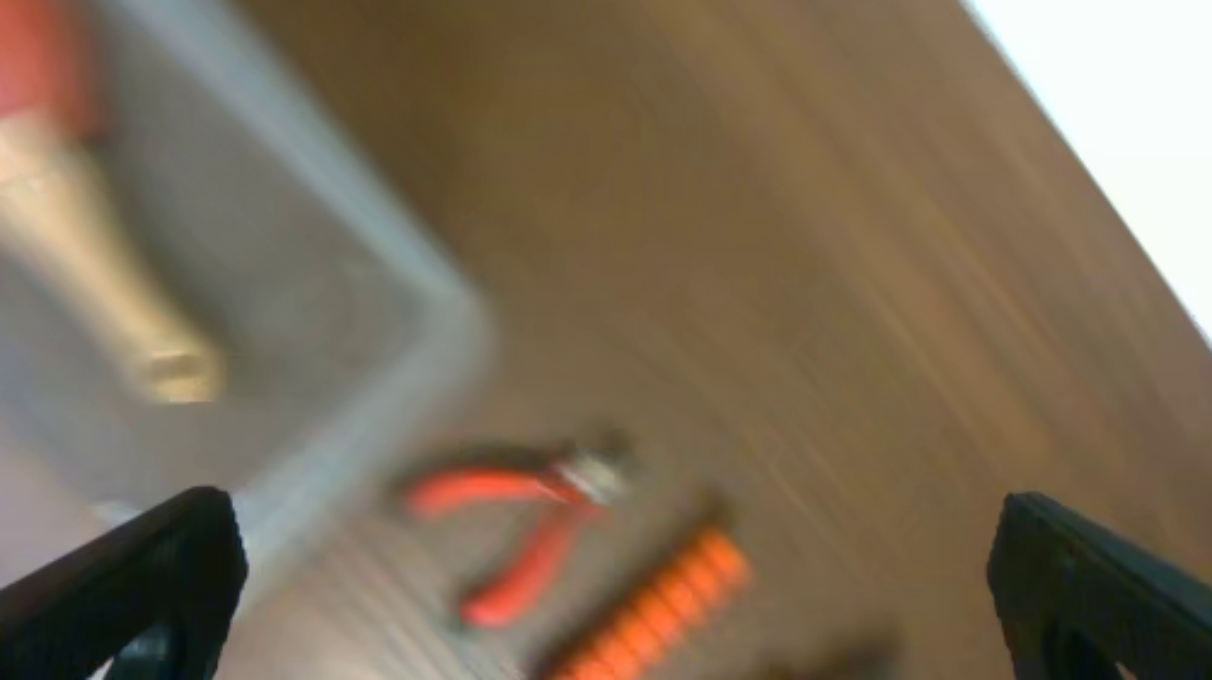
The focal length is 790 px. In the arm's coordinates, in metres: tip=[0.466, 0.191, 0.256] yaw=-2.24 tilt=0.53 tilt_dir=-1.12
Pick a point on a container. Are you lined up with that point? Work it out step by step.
Container: at (3, 451)
Going straight down, the gripper lands at: (465, 344)
Gap right in the image ~ -0.183 m
Gap up in the image ~ -0.040 m
Image right, in the arm's axes = (cos(yaw), sin(yaw)) = (cos(-2.24), sin(-2.24)) = (-0.620, -0.784)
Image up, in the arm's axes = (-sin(yaw), cos(yaw)) = (0.784, -0.620)
Move = gap right * image right + gap up * image up = -0.183 * (-0.620, -0.784) + (-0.040) * (0.784, -0.620) = (0.082, 0.168) m
Target = tip + move = (0.466, 0.191) + (0.082, 0.168) = (0.548, 0.359) m
Distance to move = sqrt(0.082**2 + 0.168**2) = 0.187 m
Lined up (within 0.02 m)? 0.187 >= 0.02, so no
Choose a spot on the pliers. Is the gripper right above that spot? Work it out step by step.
Pliers: at (579, 482)
Going straight down, the gripper lands at: (465, 344)
Gap right in the image ~ 0.052 m
Gap up in the image ~ -0.064 m
Image right, in the arm's axes = (cos(yaw), sin(yaw)) = (cos(-2.24), sin(-2.24)) = (-0.620, -0.784)
Image up, in the arm's axes = (-sin(yaw), cos(yaw)) = (0.784, -0.620)
Move = gap right * image right + gap up * image up = 0.052 * (-0.620, -0.784) + (-0.064) * (0.784, -0.620) = (-0.082, -0.001) m
Target = tip + move = (0.466, 0.191) + (-0.082, -0.001) = (0.384, 0.190) m
Distance to move = sqrt((-0.082)**2 + (-0.001)**2) = 0.082 m
Lined up (within 0.02 m)? 0.082 >= 0.02, so no
